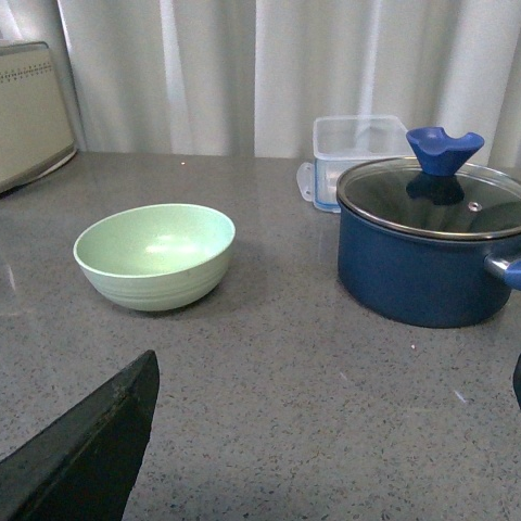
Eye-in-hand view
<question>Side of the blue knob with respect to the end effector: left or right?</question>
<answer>right</answer>
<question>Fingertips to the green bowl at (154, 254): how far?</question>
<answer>about 35.5 cm</answer>
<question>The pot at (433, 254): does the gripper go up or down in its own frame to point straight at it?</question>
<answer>down</answer>
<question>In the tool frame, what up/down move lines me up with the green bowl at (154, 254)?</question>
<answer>down by 13.3 cm</answer>
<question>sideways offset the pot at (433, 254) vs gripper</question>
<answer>right by 9.2 cm</answer>
